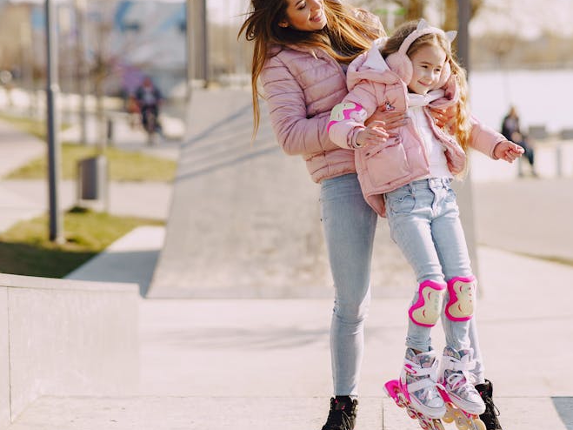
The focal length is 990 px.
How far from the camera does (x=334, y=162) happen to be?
11.7 ft

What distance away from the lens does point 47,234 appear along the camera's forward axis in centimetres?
1307

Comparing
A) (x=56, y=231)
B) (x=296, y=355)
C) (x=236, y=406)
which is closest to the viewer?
(x=236, y=406)

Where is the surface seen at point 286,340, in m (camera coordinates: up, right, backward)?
(-1.02, 0.00, -8.08)

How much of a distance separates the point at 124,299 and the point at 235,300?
11.2ft

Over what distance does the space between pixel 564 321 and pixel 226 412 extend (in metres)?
5.37

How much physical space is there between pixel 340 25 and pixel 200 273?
20.6 feet

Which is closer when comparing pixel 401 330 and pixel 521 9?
pixel 401 330

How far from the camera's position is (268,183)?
10269 mm

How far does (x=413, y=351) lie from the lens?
3470 millimetres

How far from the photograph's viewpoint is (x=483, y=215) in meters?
17.4

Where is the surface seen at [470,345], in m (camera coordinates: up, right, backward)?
(-0.47, 0.66, -3.55)

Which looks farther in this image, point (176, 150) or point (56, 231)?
point (176, 150)

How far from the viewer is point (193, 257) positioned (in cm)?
991

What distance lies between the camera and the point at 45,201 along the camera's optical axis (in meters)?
16.7

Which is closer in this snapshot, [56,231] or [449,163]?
[449,163]

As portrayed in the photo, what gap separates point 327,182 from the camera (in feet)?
12.0

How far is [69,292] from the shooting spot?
15.8ft

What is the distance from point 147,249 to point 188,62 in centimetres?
239

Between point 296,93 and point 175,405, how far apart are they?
4.78 ft

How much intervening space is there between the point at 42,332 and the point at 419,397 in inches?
68.7

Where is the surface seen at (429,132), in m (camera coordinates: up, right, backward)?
(0.29, 0.51, -3.53)

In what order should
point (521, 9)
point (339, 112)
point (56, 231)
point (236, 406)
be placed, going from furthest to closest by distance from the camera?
point (521, 9), point (56, 231), point (236, 406), point (339, 112)
